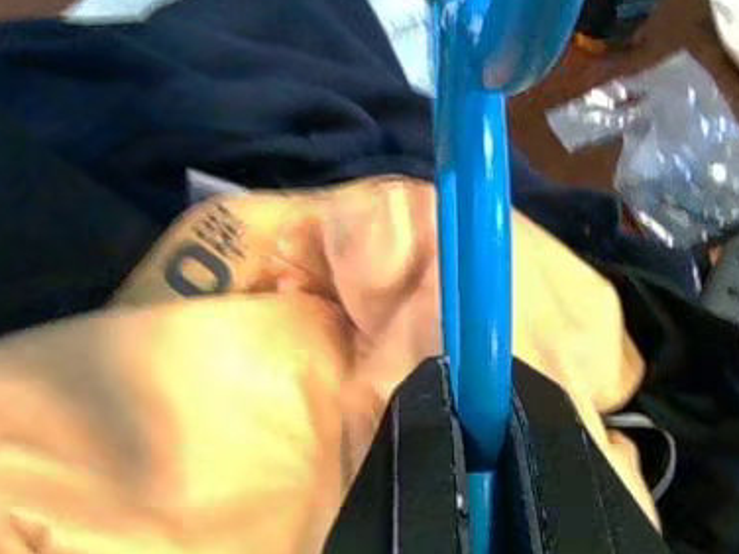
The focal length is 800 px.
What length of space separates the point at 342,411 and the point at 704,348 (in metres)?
0.112

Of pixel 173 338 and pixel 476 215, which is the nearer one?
pixel 476 215

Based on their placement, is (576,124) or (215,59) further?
(576,124)

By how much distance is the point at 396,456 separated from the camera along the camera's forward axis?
0.268 ft

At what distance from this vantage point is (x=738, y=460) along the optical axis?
237 millimetres

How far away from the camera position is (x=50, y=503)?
16.9cm

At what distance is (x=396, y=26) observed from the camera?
36.5cm

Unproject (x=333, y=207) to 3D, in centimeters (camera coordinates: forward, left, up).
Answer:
(21.8, 1.0, 1.9)

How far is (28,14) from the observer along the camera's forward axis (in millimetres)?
400

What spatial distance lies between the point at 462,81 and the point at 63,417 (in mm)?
134

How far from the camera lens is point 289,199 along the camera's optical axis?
0.756 feet

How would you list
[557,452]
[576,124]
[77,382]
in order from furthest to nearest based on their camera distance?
1. [576,124]
2. [77,382]
3. [557,452]

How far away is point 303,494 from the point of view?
0.179m

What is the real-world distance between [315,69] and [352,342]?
131 mm

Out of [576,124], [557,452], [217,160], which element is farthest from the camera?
[576,124]

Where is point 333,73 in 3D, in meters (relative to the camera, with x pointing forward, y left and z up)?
(0.294, 0.013, 0.075)

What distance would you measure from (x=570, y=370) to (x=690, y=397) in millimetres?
56

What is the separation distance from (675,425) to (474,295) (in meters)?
0.174

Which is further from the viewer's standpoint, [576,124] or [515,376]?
[576,124]

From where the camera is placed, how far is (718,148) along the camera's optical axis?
17.07 inches

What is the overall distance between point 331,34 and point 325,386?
0.606 feet

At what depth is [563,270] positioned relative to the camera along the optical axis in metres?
0.216

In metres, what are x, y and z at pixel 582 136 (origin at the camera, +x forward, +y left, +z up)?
(0.431, -0.117, 0.077)
